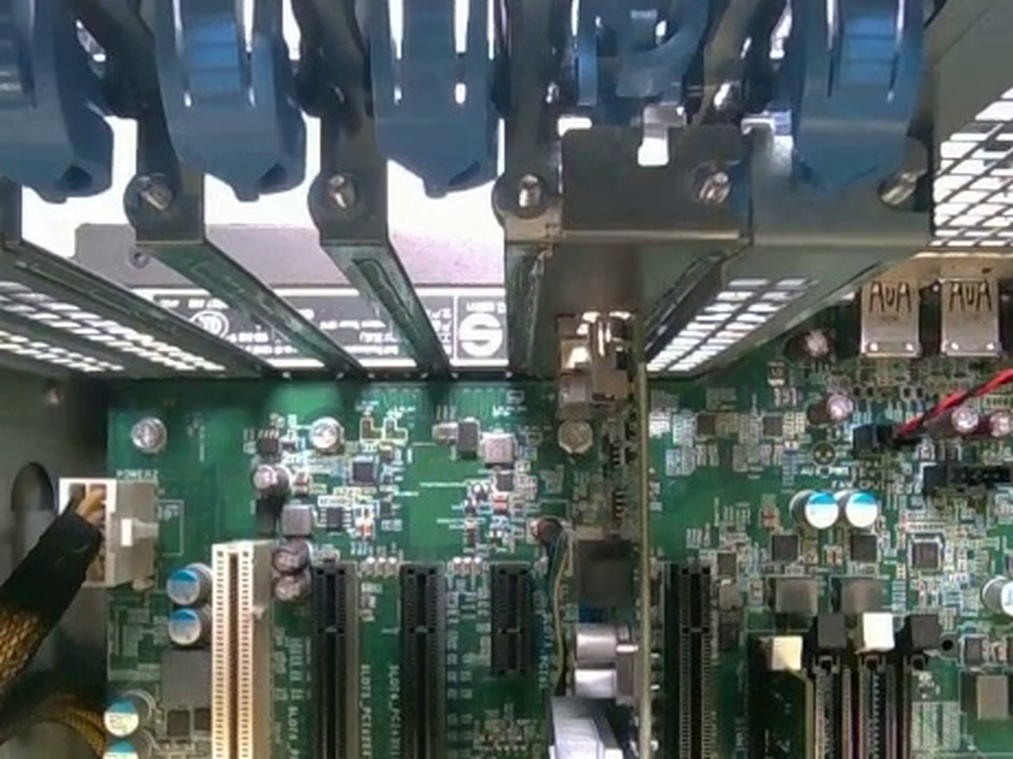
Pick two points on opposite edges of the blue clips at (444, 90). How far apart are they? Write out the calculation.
Physical size: about 1.1 cm
Opposite edges: (373, 94), (489, 88)
Size in the image = sqrt((489 - 373)^2 + (94 - 88)^2) = 116 px
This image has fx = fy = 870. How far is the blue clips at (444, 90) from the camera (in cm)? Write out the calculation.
Distance = focal length * physical size / size in the image = 870 * 1.1 / 116 = 8.3 cm
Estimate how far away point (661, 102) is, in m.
0.091
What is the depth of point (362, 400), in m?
0.204
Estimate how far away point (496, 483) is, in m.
0.204
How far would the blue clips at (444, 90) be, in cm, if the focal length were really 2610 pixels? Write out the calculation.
Distance = focal length * physical size / size in the image = 2610 * 1.1 / 116 = 24.8 cm
